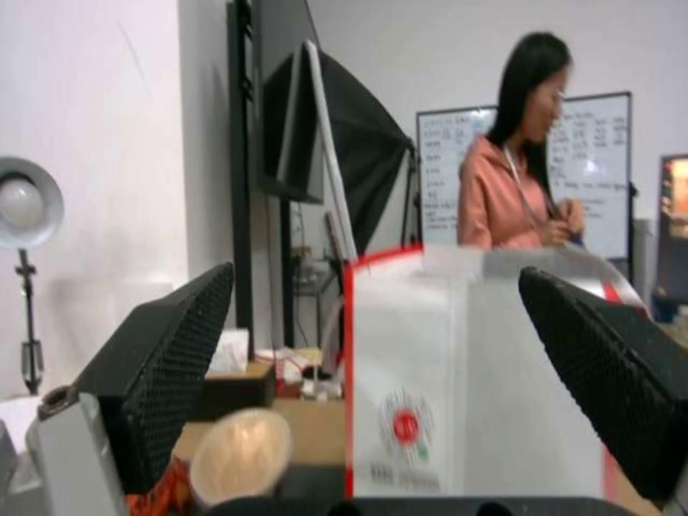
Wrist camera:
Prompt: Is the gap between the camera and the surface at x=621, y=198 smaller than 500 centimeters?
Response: Yes

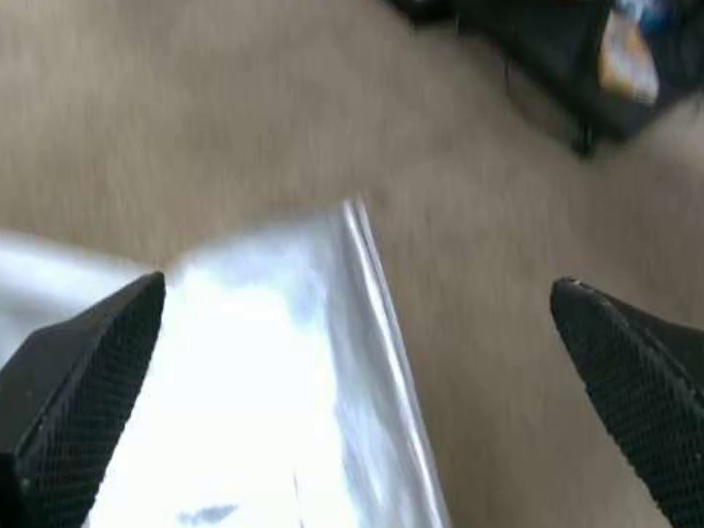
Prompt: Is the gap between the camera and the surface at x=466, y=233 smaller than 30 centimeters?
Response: No

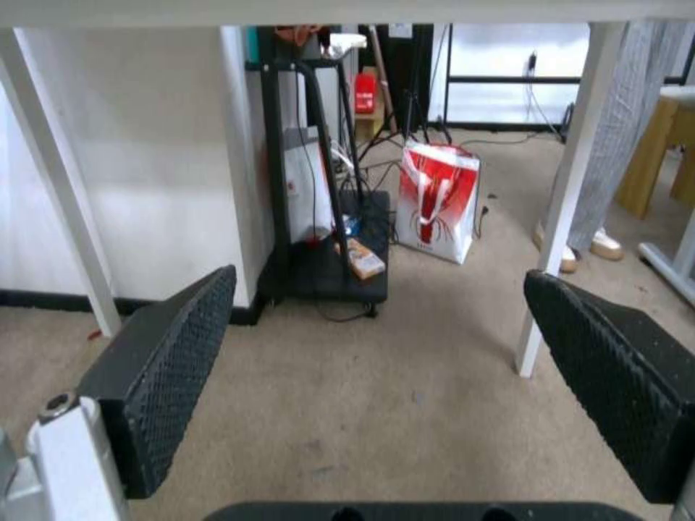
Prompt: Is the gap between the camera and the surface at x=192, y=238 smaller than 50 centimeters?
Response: No

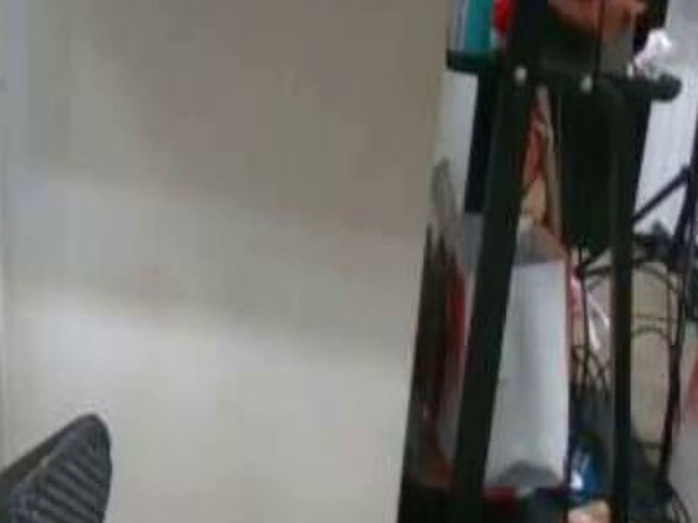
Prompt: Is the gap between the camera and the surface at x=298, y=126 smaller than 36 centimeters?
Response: No

